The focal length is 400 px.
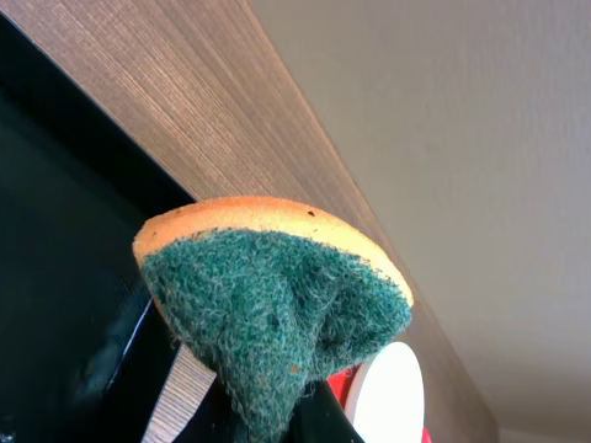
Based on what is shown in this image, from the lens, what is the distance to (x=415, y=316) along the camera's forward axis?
66.6 centimetres

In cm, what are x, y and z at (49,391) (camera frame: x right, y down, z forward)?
(-12.8, 8.9, 19.9)

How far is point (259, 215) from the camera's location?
2.82 inches

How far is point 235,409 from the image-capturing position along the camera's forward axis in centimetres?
6.2

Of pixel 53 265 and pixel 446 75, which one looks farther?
pixel 446 75

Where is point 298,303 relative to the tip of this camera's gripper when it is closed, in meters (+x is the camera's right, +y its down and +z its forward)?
(0.007, -0.019, -0.021)

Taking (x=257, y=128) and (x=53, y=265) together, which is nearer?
(x=53, y=265)

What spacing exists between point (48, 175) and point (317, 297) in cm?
20.1

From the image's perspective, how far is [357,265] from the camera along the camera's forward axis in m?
0.07

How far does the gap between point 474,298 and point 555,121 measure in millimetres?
352

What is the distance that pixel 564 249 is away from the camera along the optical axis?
0.53 metres

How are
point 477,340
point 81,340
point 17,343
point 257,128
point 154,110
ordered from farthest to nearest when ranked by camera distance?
point 477,340, point 257,128, point 154,110, point 81,340, point 17,343

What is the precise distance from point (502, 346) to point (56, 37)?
82.5 cm

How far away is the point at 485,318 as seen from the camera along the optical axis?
70.6cm

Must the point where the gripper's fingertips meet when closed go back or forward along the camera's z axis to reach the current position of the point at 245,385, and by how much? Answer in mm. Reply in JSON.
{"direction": "back", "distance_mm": 26}

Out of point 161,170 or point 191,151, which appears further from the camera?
point 191,151

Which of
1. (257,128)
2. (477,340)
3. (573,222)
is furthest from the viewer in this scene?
(477,340)

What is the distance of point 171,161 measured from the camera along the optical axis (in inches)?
11.38

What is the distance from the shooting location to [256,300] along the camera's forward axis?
0.07 m

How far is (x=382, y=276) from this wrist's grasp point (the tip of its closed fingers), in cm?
3.7

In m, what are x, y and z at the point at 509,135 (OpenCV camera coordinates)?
(0.223, -0.090, 0.430)

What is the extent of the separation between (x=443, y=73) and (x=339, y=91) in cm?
10.8

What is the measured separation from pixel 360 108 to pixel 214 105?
186mm

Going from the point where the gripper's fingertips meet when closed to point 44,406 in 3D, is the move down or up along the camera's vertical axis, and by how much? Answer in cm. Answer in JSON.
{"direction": "down", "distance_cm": 6.1}

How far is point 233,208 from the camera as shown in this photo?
73 mm

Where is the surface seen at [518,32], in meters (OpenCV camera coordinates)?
(0.191, -0.162, 0.352)
